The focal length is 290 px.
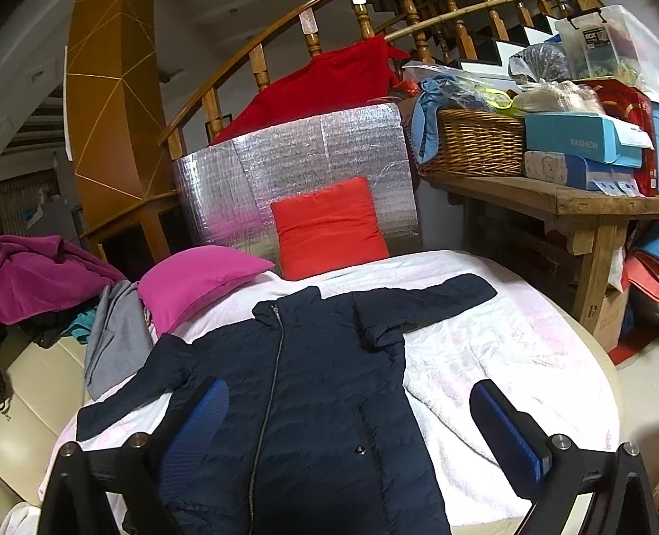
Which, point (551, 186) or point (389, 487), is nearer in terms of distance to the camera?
point (389, 487)

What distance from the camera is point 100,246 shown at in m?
0.985

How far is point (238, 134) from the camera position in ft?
3.544

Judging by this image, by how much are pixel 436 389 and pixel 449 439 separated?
97mm

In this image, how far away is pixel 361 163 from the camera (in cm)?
112.6

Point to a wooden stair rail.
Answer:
(312, 39)

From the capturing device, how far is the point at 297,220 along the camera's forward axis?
3.694 feet

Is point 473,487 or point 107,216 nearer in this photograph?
point 473,487

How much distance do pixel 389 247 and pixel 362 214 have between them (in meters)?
0.230

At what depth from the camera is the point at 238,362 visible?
573mm

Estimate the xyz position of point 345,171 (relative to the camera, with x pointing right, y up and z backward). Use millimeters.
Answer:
(61, 395, -1142)

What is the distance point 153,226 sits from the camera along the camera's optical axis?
0.995 m

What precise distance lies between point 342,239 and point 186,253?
1.776 feet

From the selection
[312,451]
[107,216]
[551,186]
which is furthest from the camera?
[107,216]

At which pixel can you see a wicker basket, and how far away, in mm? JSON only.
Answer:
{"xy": [475, 144], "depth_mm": 707}

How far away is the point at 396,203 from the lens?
1.174m

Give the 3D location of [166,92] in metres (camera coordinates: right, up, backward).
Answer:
(-2.395, 2.598, -3.201)

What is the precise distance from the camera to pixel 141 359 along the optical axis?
685mm

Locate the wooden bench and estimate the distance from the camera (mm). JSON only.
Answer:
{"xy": [569, 201], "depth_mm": 394}

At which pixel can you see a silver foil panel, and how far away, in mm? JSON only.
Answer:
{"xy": [295, 159], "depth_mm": 1123}

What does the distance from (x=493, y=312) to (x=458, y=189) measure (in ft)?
1.582
